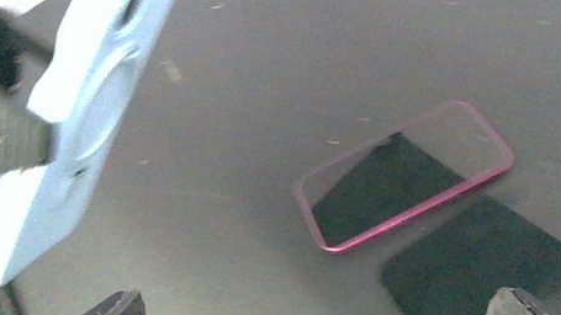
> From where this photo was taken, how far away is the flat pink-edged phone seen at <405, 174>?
Depth: 14.0 inches.
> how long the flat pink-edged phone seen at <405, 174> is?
Around 6.2 inches, longest side.
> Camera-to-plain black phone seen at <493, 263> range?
It's about 11.8 inches away.
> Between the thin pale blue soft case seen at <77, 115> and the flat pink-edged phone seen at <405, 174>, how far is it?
About 9.6 inches.
